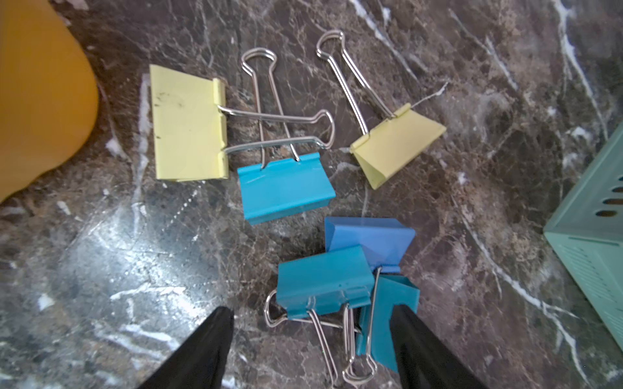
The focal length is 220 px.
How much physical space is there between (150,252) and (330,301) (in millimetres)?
106

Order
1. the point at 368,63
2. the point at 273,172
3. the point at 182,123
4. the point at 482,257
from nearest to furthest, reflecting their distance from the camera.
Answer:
the point at 182,123
the point at 273,172
the point at 368,63
the point at 482,257

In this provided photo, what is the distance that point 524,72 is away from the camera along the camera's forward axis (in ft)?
0.59

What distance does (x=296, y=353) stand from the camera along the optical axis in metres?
0.14

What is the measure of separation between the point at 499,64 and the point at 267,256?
8.90 inches

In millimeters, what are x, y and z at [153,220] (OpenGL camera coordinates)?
(-89, -14, -125)

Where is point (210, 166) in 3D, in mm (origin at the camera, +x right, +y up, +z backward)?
(-52, 14, -115)

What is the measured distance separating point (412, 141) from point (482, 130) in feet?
0.27

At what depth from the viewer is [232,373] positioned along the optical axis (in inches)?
5.31

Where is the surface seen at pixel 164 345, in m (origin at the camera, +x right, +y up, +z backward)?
(-0.084, -0.082, -0.127)

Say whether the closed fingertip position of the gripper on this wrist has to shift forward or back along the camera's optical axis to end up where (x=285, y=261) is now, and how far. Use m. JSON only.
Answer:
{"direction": "forward", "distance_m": 0.046}

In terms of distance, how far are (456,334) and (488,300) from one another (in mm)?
37

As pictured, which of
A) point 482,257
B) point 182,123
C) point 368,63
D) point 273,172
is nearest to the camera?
point 182,123

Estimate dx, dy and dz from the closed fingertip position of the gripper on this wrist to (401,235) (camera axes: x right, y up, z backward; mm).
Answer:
(54, 28, -35)

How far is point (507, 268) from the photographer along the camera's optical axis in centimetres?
17.8

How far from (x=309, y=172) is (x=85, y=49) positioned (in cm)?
13.5

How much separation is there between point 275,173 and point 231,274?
0.06m

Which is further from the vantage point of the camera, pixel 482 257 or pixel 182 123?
pixel 482 257

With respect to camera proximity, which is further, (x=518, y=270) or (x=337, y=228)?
(x=518, y=270)

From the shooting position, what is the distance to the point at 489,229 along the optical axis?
17.4 cm

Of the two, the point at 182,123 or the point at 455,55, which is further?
the point at 455,55

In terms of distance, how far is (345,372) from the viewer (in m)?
0.14

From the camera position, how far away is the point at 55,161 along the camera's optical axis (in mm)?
103

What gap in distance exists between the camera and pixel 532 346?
18.6 centimetres

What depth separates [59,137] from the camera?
10.0 centimetres

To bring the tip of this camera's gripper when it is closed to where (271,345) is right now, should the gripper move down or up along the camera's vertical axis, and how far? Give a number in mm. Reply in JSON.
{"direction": "down", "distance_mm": 39}

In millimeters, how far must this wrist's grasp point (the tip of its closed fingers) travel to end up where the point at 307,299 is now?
20
